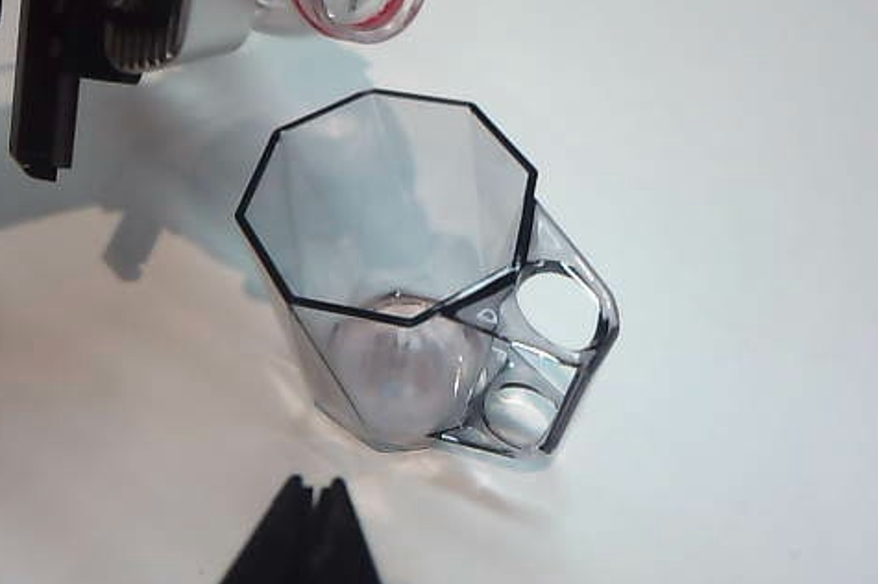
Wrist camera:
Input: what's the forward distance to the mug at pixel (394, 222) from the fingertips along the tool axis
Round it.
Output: roughly 7 inches
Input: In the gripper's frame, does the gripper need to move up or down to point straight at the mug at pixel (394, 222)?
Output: down
